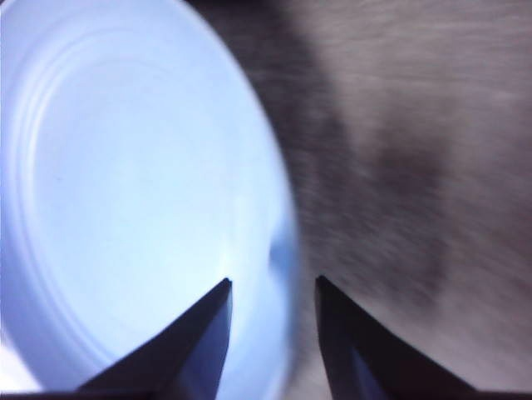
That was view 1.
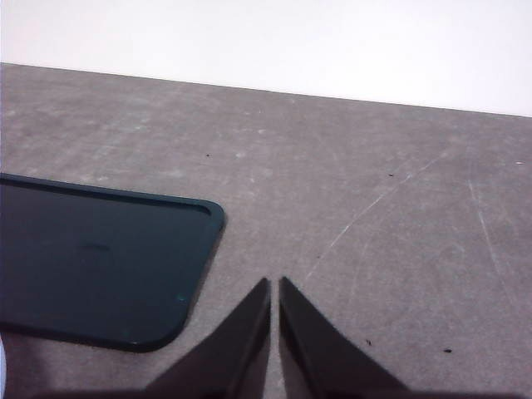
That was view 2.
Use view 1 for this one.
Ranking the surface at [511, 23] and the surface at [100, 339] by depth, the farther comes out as the surface at [100, 339].
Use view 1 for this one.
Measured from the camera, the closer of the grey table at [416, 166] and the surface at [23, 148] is the grey table at [416, 166].
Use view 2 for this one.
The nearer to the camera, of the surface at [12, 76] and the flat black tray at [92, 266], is the flat black tray at [92, 266].
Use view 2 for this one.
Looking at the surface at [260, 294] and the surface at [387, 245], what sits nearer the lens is the surface at [260, 294].
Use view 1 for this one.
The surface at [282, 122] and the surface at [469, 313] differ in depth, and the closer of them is the surface at [469, 313].
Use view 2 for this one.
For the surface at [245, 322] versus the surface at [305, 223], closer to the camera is the surface at [245, 322].
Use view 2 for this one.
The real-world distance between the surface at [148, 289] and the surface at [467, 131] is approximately 0.554 meters.
